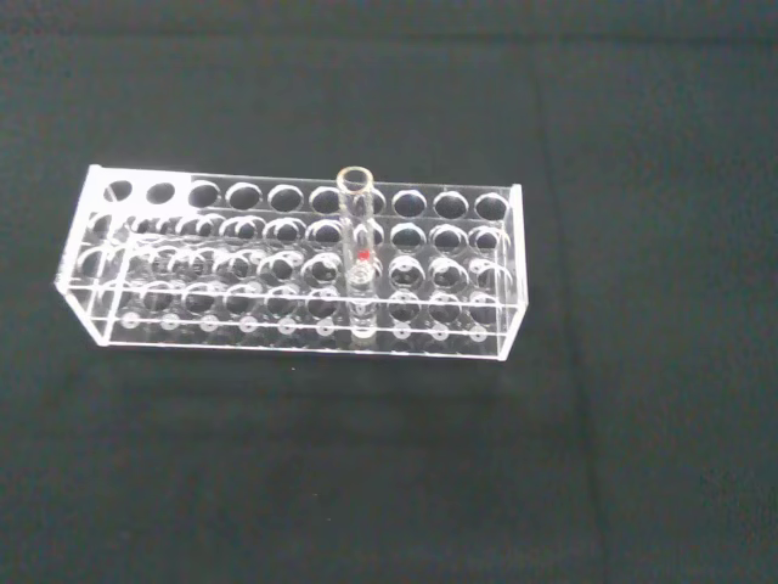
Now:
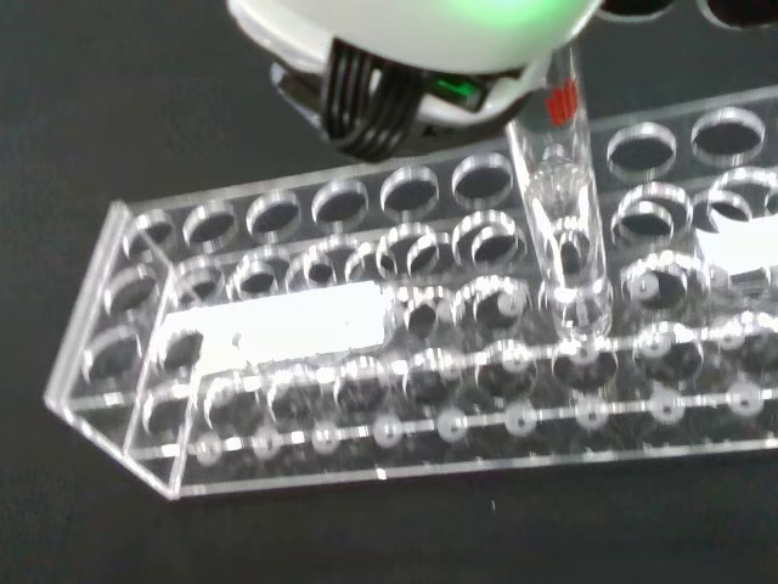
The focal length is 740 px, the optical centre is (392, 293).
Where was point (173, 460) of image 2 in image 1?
[106, 323]
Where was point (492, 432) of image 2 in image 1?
[308, 332]
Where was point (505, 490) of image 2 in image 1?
[310, 364]
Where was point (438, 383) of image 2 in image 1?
[284, 304]
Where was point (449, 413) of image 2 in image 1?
[286, 320]
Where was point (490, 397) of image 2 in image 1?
[311, 315]
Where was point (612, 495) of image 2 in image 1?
[365, 372]
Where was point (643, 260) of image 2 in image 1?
[402, 255]
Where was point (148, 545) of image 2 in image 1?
[86, 372]
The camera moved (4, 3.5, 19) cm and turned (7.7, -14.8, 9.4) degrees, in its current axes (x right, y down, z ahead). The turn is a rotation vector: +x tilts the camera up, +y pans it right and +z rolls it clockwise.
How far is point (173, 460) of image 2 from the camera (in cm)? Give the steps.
Same point in image 1: (106, 323)
Lens distortion: small
Without the rotation = (106, 323) rotated by (-7.7, 14.8, -9.4) degrees = (322, 448)
Parallax in x = 322 - 173 = 149 px
Pixels from centre = 322 - 392 = -70 px
Depth = (focal length × move right - pixels from centre × move ahead) / parallax = (740 × 4 - (-70) × 19) / 149 = (2960 - (-1330)) / 149 = 4290 / 149 = 28.8 cm
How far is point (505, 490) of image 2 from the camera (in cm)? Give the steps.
Same point in image 1: (310, 364)
Lens distortion: small
Without the rotation = (310, 364) rotated by (-7.7, 14.8, -9.4) degrees = (524, 464)
Parallax in y = 464 - 490 = -26 px
Pixels from centre = 464 - 293 = 171 px
Depth = (focal length × move down - pixels from centre × move ahead) / parallax = (740 × 3.5 - 171 × 19) / (-26) = (2590 - 3249) / (-26) = -659 / (-26) = 25.3 cm
